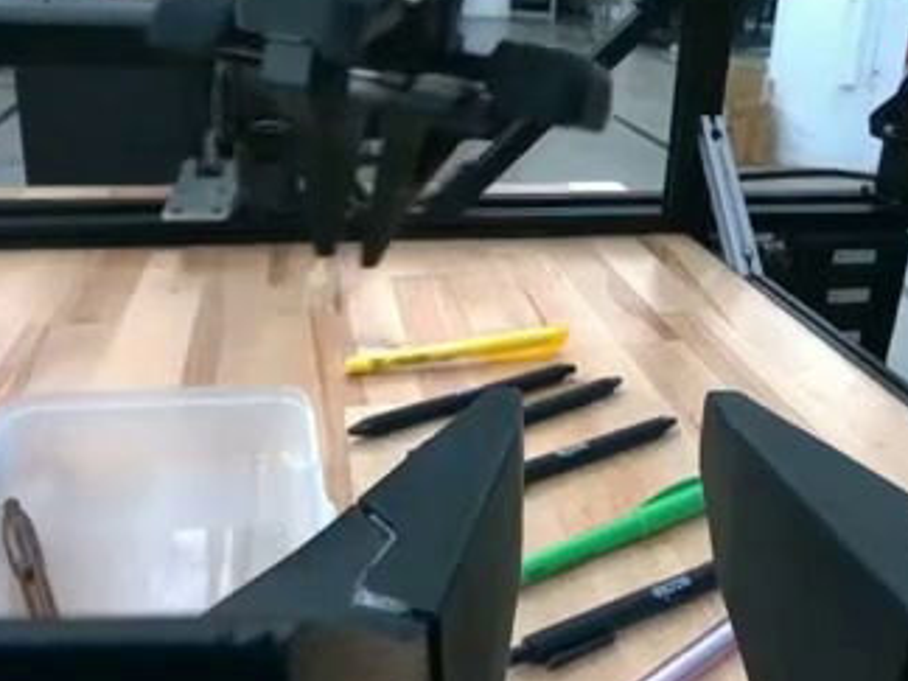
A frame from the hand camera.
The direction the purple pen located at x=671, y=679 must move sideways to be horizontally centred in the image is left.
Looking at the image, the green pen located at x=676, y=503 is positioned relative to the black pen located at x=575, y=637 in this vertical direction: up.
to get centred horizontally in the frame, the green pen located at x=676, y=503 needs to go left.
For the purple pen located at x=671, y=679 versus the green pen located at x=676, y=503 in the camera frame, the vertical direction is down.
